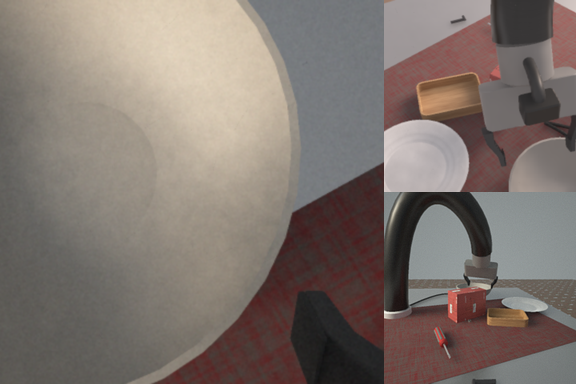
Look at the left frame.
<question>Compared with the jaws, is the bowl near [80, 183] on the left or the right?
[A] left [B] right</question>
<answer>A</answer>
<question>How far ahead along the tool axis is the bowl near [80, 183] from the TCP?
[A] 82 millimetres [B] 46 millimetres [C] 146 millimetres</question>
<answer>A</answer>
